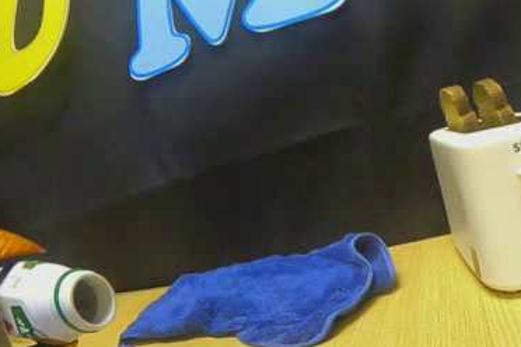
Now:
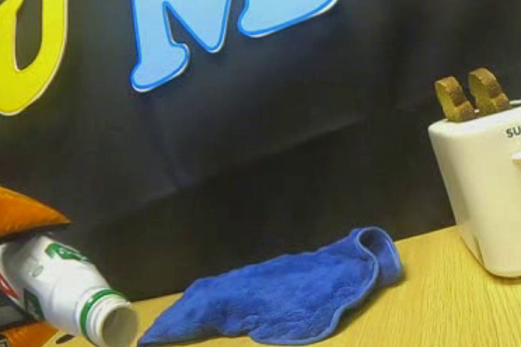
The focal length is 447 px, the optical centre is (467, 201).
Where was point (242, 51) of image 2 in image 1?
[244, 45]
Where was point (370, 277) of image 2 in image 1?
[363, 284]
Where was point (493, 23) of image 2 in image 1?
[499, 32]
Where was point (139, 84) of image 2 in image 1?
[137, 72]
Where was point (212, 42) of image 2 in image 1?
[214, 34]
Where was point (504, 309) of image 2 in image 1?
[500, 323]
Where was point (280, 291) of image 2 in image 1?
[270, 293]
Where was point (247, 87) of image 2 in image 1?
[246, 82]
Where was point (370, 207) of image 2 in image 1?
[365, 212]
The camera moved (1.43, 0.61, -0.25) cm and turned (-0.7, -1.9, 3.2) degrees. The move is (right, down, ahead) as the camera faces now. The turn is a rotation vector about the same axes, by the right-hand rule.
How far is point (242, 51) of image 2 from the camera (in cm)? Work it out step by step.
In image 1: (244, 45)
Lens distortion: too large to triangulate
Depth by eye ≈ 56.0 cm
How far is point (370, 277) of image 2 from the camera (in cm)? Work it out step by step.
In image 1: (363, 284)
Lens distortion: too large to triangulate
Depth by eye ≈ 46.2 cm
